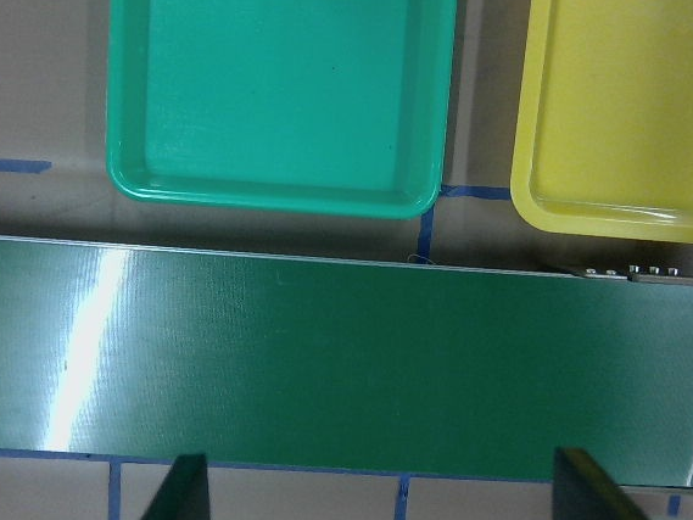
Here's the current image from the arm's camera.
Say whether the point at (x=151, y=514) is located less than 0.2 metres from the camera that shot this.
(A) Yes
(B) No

A

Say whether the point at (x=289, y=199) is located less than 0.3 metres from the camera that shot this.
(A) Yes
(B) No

B

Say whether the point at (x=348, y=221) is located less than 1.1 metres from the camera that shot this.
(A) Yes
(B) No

A

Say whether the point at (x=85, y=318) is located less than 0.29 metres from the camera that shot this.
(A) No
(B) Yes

A

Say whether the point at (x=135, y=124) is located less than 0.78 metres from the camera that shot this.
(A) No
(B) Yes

B

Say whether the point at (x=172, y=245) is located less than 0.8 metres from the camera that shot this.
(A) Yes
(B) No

A

